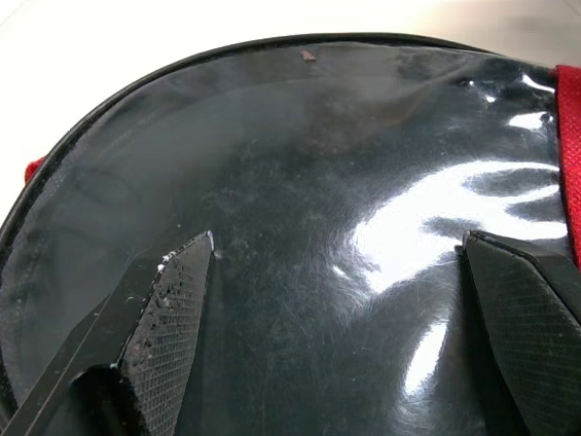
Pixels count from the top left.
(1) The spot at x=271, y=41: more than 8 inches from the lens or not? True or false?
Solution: false
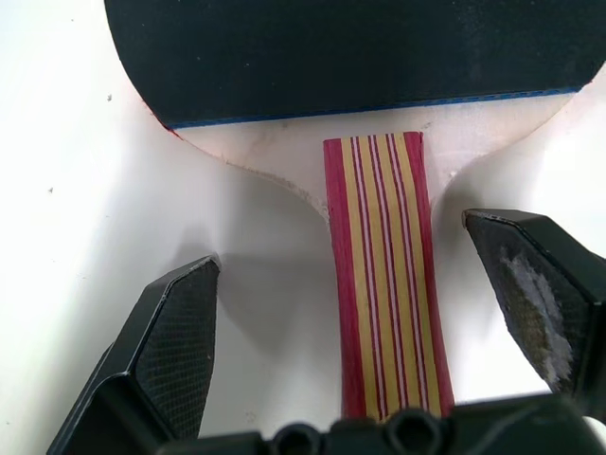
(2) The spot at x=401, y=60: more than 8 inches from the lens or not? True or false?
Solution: false
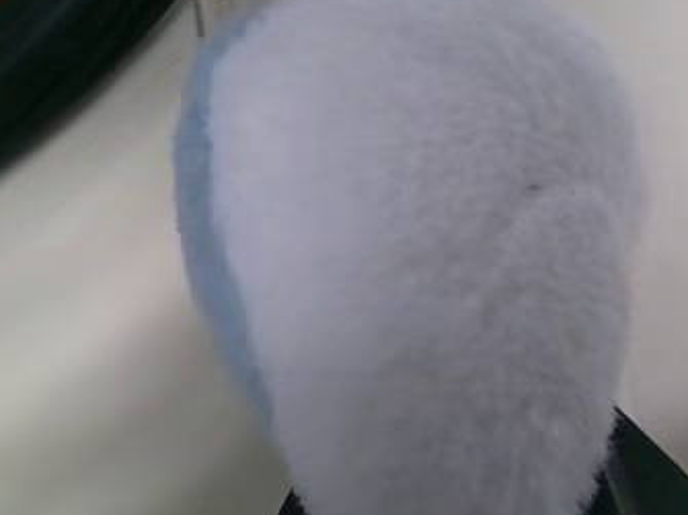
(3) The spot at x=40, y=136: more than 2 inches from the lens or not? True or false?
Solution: true
